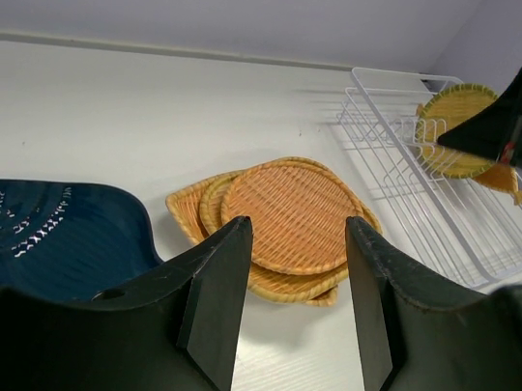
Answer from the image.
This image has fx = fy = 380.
| the dark blue plate at pixel (75, 240) axial distance ahead of gripper | 10.8 cm |
| the woven orange-yellow plate at pixel (297, 204) forward separation from the jaw tips along the tool axis | 19.3 cm |
| lateral correction for the dark blue plate at pixel (75, 240) | 22.8 cm to the left |
